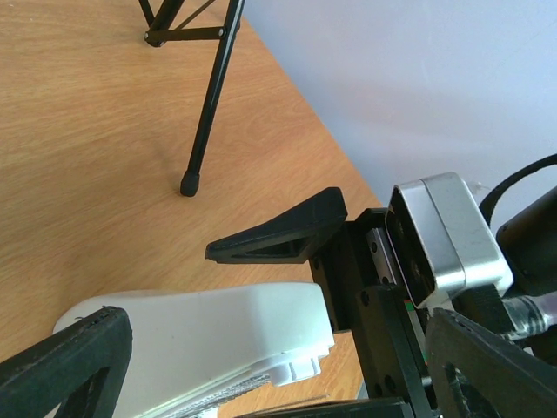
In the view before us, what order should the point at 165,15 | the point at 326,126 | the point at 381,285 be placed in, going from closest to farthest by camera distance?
the point at 381,285, the point at 165,15, the point at 326,126

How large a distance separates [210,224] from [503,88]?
0.496 meters

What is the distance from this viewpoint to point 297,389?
1.128ft

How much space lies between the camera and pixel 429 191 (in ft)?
0.403

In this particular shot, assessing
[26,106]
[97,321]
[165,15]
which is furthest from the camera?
[165,15]

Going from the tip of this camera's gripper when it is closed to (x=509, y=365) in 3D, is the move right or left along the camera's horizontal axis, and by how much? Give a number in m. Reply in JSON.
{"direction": "right", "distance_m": 0.044}

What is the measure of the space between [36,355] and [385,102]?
0.639 m

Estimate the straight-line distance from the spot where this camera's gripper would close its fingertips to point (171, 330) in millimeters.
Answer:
54

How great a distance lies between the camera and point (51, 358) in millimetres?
67

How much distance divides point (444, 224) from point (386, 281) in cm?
6.4

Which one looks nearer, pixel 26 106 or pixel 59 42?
pixel 26 106

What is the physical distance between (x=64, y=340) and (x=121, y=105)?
340 mm

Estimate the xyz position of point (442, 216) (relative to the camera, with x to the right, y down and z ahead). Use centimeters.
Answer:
(5.8, 0.3, 11.8)

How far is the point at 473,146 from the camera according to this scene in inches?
22.68

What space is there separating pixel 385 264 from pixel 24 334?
23.6 cm

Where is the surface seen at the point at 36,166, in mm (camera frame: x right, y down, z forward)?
(-198, -33, 278)

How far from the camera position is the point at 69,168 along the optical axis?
0.295m

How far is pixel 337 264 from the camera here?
20.5 cm

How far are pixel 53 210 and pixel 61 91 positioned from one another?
12.8cm

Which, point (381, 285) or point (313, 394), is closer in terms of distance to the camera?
point (381, 285)

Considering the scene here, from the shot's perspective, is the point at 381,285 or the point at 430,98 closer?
the point at 381,285

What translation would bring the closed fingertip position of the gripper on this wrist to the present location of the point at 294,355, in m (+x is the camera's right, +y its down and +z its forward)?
(0.006, 0.017, 0.020)

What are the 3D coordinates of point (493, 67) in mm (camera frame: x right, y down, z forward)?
(337, -214, 521)

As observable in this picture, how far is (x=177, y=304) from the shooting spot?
13.1 centimetres

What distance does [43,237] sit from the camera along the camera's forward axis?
258mm

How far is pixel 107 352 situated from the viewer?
8.3cm

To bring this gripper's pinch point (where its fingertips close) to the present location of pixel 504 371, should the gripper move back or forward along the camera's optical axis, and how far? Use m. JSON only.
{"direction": "back", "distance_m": 0.032}
